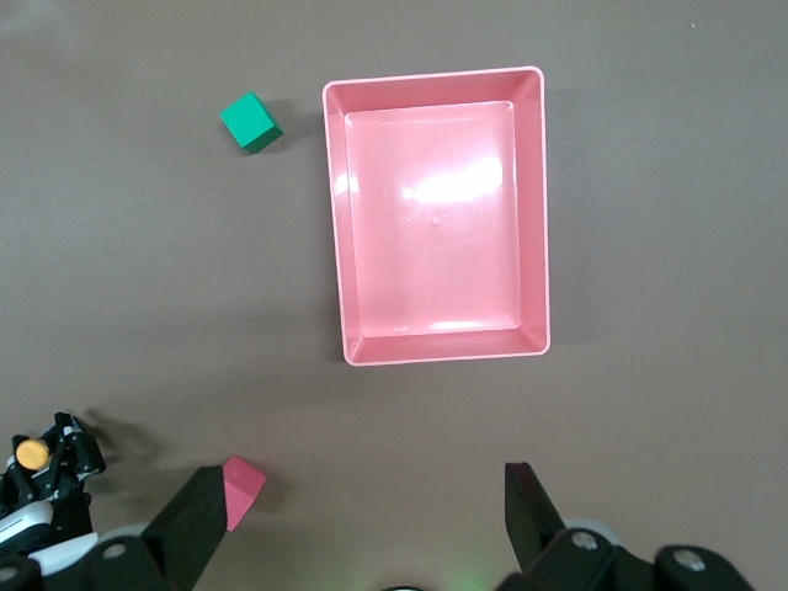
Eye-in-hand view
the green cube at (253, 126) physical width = 0.051 m.
